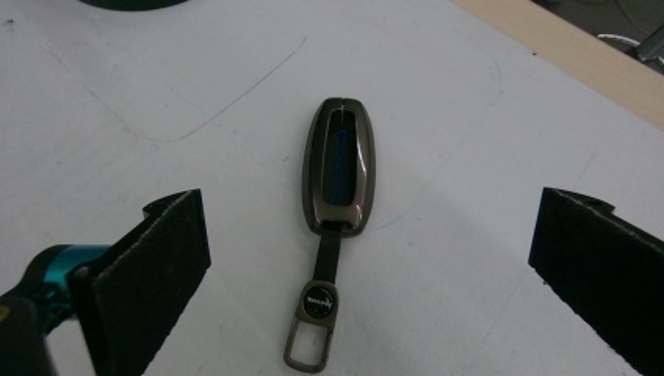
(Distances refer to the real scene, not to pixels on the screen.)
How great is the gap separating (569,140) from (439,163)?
9.2 centimetres

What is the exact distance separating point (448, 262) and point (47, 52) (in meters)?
0.293

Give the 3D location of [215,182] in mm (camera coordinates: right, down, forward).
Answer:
(-68, -3, 198)

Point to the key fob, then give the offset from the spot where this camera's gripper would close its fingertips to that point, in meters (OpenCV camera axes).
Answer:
(339,168), offset (-0.005, -0.017, 0.076)

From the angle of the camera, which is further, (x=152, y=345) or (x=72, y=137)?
(x=72, y=137)

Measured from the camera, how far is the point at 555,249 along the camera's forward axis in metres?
0.083

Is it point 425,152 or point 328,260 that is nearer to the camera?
point 328,260

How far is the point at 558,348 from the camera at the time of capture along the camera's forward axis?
0.171 m

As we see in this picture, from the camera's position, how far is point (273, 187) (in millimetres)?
199

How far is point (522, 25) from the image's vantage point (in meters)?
0.285

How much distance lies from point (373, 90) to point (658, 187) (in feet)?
0.619

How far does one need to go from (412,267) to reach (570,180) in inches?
4.64

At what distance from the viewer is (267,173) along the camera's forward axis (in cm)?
20.3

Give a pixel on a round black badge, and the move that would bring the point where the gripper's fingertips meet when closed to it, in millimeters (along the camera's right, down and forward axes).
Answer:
(317, 300), offset (-16, 49, 55)

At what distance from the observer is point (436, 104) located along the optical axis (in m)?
0.229

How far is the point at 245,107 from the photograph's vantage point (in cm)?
22.0

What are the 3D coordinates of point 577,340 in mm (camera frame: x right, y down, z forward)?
(126, 79, 173)

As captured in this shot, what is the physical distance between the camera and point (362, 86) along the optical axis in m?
0.232

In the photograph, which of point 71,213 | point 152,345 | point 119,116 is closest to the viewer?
point 152,345
